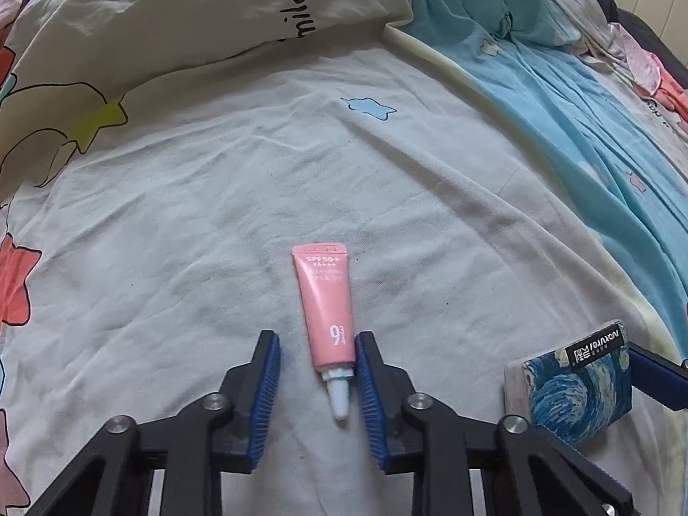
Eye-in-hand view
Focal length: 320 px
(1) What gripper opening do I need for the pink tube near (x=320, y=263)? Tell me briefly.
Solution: About 1.7 cm.
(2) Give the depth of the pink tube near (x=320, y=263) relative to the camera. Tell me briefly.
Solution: That's 13.3 cm.
